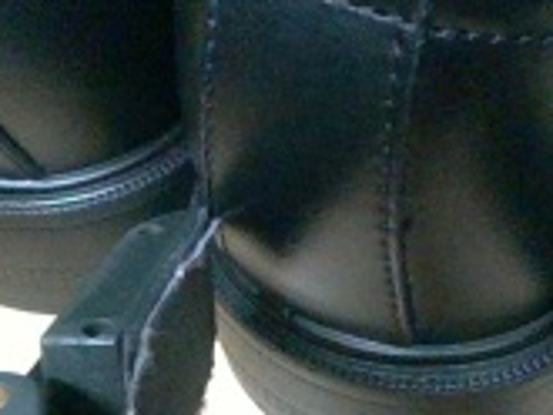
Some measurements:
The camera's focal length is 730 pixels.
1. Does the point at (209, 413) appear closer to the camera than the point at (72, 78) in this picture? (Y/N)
N
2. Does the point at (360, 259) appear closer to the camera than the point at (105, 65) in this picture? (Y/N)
Y
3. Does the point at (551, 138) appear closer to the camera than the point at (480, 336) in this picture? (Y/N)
Y
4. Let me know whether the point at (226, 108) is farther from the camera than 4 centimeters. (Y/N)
Y
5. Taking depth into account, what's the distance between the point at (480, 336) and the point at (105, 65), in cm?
7.9
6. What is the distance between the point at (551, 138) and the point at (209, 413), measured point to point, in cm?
9.8
